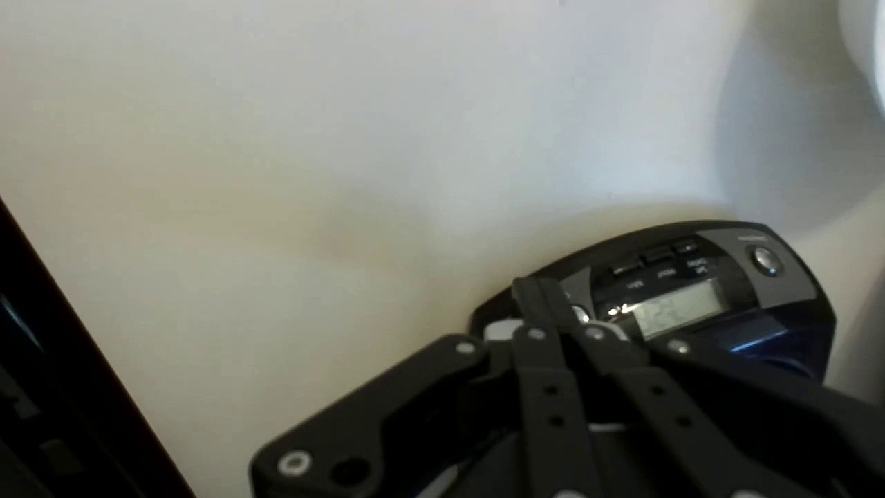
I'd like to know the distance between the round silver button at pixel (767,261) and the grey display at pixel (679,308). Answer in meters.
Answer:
0.043
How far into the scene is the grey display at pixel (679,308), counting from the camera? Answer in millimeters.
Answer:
181
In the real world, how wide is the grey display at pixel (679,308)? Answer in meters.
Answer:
0.012
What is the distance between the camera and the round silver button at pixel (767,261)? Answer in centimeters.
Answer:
19.3
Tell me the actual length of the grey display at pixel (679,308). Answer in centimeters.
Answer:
3.2
